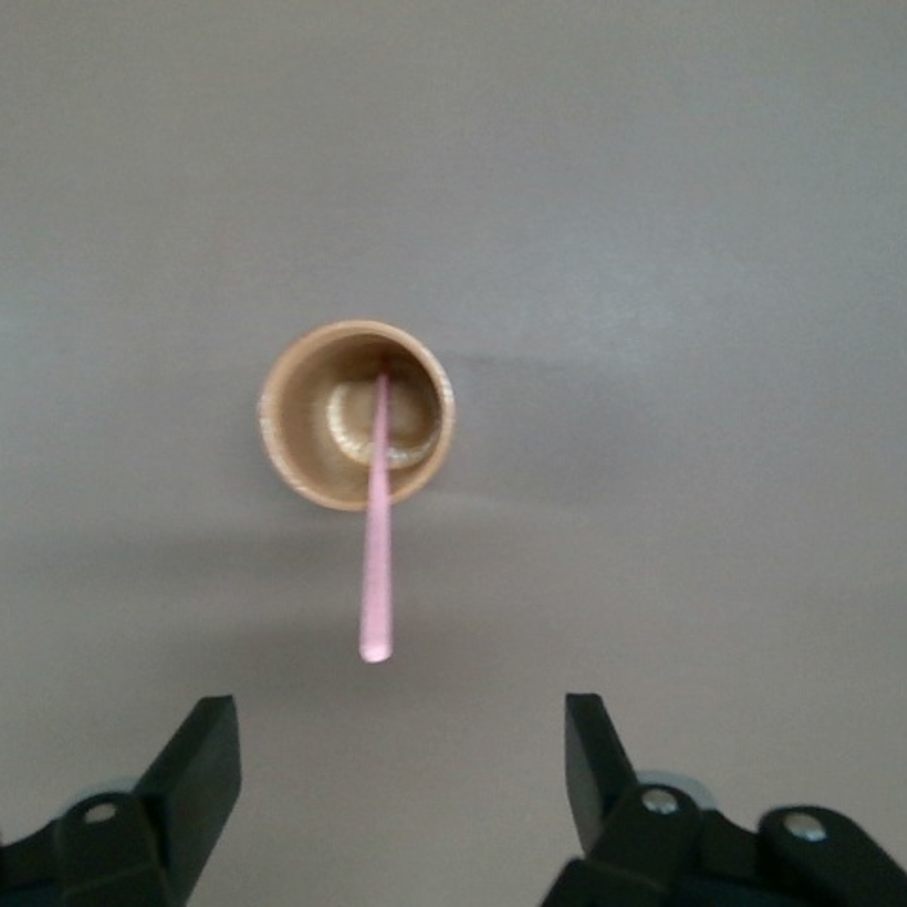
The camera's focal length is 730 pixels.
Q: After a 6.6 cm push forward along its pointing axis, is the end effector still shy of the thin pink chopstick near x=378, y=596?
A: yes
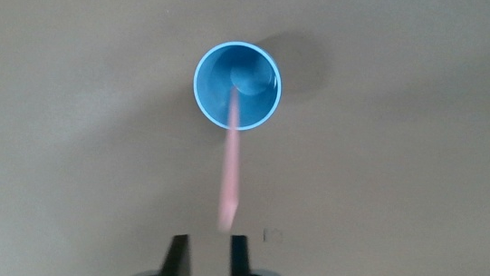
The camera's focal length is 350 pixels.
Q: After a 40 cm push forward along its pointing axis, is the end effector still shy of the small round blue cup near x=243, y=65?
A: no
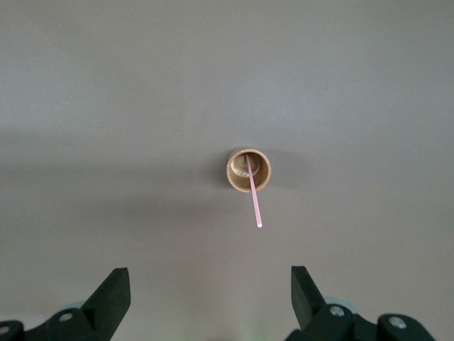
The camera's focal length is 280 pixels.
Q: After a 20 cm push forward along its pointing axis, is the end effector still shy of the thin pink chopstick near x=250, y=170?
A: yes
